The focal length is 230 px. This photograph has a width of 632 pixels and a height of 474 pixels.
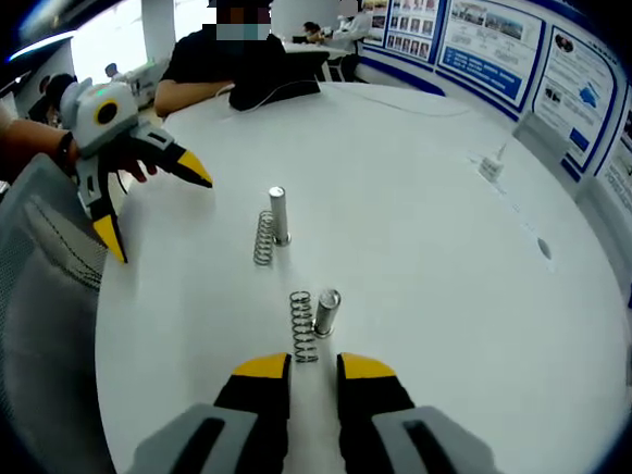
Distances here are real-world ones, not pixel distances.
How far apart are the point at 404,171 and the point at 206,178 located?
0.25 metres

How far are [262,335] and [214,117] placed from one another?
0.44m

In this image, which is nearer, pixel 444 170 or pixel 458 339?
pixel 458 339

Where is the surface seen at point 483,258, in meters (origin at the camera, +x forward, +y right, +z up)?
(0.209, 0.190, -0.022)

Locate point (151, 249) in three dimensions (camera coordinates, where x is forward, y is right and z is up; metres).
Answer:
(0.193, -0.170, -0.011)

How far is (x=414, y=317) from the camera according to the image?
0.17 metres

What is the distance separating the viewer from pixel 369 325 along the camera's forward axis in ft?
0.53

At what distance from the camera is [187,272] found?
181 mm

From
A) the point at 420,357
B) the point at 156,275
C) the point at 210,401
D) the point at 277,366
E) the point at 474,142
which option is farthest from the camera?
the point at 474,142

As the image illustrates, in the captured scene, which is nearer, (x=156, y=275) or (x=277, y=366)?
(x=277, y=366)

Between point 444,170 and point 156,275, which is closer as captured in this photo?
point 156,275

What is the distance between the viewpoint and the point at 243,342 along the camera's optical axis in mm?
149

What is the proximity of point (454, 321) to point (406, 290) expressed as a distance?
5.4cm

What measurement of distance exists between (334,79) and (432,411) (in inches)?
92.27

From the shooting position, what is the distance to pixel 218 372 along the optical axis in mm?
133

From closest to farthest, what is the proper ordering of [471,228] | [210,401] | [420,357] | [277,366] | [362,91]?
[277,366] → [210,401] → [420,357] → [471,228] → [362,91]

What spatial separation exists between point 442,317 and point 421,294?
0.03m

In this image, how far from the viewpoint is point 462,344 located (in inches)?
5.95

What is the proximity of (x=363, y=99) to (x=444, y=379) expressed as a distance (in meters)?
0.58

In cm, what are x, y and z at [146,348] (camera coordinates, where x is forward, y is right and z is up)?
(13.3, -14.0, -9.0)

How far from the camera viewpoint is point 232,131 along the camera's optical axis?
352 mm

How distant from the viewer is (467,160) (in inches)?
13.75

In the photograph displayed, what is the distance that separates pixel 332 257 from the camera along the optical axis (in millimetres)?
200
